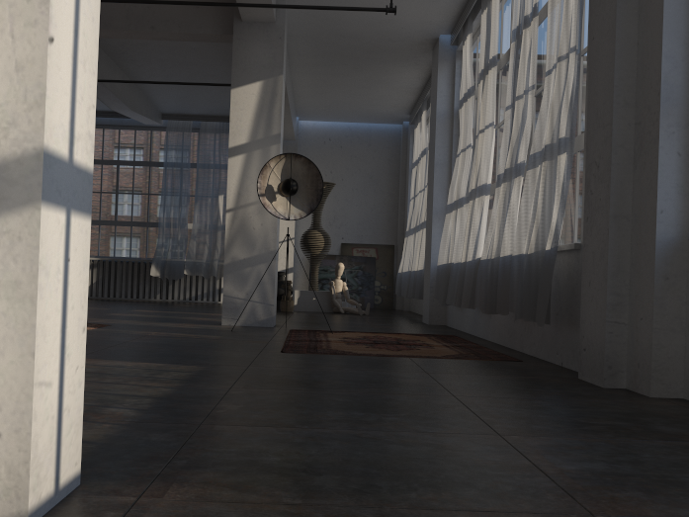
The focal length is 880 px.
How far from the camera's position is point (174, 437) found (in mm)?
2914

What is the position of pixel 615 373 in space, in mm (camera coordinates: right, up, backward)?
(1528, -647, -4960)

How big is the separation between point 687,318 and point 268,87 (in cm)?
643

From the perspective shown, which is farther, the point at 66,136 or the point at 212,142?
the point at 212,142

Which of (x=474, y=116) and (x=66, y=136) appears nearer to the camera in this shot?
(x=66, y=136)

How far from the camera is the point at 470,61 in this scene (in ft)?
35.1

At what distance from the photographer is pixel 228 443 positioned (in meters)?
2.85

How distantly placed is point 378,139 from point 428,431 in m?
16.1

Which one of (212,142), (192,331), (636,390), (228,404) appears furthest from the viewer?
(212,142)

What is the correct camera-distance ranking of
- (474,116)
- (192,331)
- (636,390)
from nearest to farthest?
(636,390) → (192,331) → (474,116)

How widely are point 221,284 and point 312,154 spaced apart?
11.2ft

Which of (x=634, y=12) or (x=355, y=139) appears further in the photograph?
(x=355, y=139)

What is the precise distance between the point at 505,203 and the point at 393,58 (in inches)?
246

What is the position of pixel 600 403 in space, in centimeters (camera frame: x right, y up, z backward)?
(124, -70, -424)

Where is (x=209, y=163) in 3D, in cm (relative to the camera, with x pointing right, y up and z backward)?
(-288, 202, -1859)

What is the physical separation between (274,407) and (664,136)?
8.30 feet

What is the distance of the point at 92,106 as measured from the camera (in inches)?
86.8

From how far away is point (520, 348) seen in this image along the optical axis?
7.56 metres

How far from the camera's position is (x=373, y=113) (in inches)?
697

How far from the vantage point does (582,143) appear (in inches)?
250

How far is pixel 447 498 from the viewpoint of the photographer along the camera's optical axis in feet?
7.30

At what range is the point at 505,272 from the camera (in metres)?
7.40

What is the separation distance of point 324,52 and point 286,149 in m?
5.49
